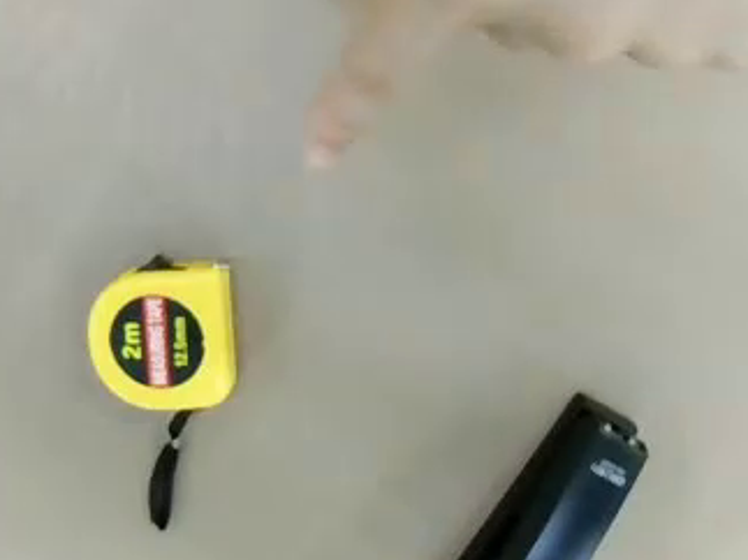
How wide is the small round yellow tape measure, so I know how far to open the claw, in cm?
6 centimetres
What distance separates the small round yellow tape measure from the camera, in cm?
33 centimetres
